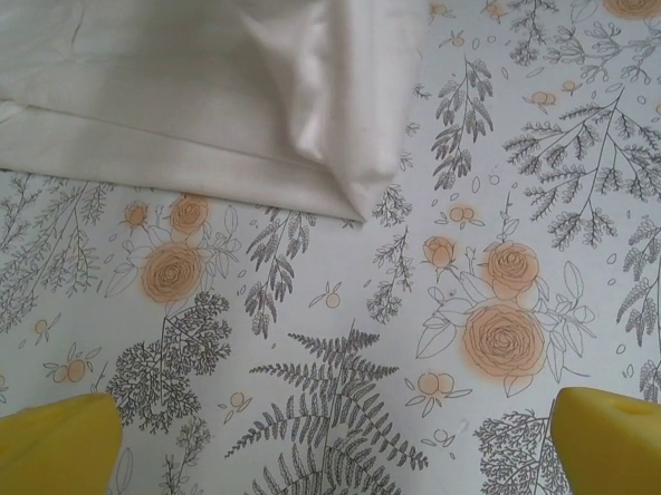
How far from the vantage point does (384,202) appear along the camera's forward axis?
10.38 inches

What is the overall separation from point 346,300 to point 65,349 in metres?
0.172

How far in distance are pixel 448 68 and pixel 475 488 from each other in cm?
25.6

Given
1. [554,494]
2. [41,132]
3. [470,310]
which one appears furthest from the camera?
[41,132]

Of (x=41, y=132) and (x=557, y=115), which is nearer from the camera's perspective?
(x=557, y=115)

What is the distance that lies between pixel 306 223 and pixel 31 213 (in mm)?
204

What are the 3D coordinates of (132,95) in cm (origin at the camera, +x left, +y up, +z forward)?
(15.7, 12.1, 34.2)

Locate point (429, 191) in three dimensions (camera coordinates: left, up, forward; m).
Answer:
(-0.059, 0.034, 0.262)

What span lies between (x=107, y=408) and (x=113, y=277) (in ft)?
0.671

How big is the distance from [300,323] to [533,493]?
135 millimetres

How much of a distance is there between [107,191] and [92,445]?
0.258 meters

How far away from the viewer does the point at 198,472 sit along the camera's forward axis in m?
0.215

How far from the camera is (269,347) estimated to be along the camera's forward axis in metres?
0.237

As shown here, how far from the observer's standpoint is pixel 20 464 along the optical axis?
0.066m

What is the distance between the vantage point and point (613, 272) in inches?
8.82

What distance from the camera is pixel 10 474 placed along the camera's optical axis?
2.52 inches

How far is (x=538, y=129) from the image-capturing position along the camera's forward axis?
268mm

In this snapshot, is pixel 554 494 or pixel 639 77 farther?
pixel 639 77

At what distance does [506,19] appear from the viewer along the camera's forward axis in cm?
31.1

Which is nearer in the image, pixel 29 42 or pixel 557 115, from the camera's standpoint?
pixel 557 115

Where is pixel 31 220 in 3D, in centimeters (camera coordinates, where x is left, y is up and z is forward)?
(21.2, 1.9, 30.4)

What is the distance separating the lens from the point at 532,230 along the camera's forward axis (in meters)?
0.241

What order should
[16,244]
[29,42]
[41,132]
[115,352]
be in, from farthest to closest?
[29,42] → [41,132] → [16,244] → [115,352]
